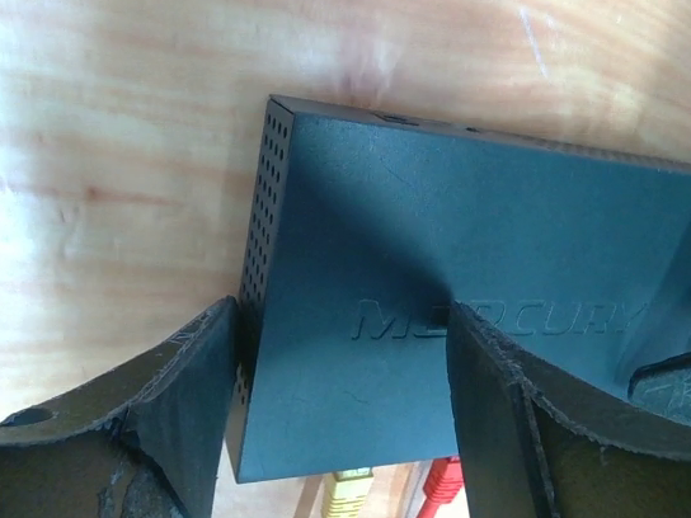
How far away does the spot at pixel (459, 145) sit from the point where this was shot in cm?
12.9

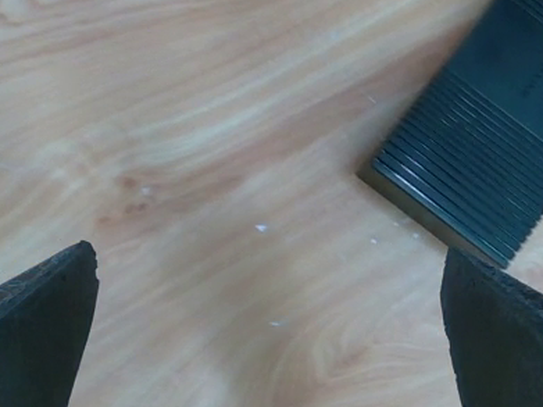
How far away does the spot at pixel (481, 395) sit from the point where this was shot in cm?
12.1

